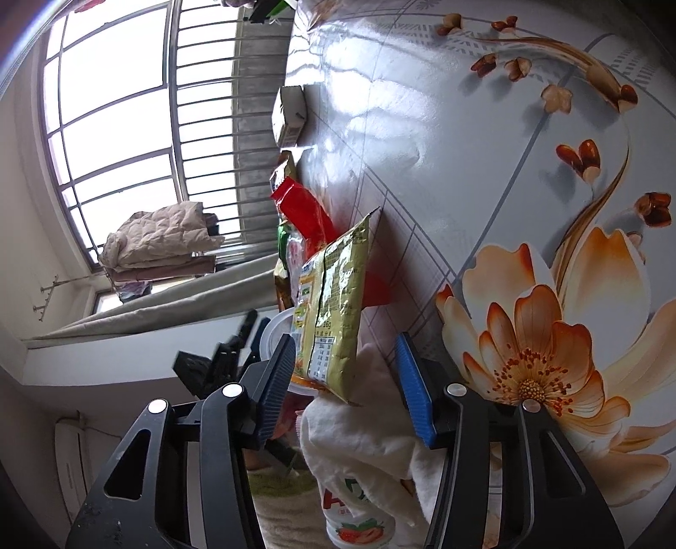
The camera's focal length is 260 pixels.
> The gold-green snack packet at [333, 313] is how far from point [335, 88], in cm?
20.3 centimetres
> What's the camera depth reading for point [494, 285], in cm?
9.4 centimetres
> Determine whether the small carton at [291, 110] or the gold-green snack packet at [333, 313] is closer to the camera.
The gold-green snack packet
